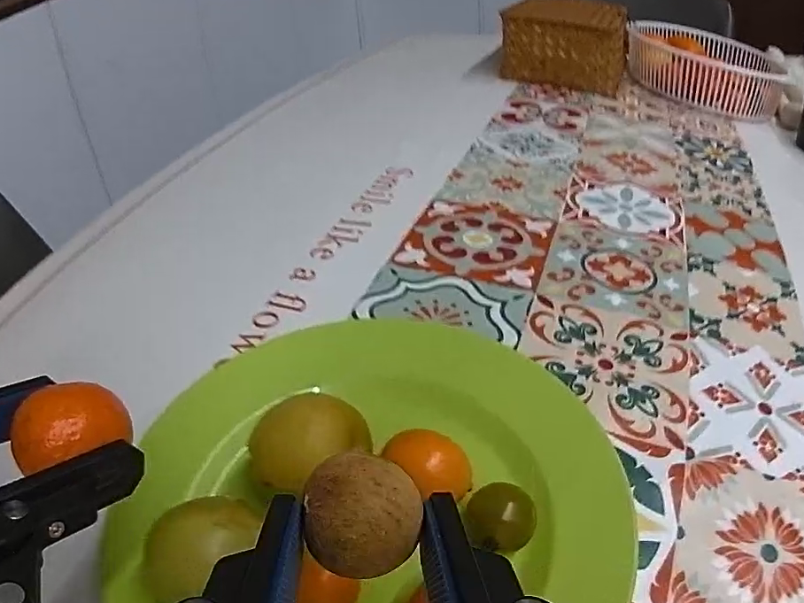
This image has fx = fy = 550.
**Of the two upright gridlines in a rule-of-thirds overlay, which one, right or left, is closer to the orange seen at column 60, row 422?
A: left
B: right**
A

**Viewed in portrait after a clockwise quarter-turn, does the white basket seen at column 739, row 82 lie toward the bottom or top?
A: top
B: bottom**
B

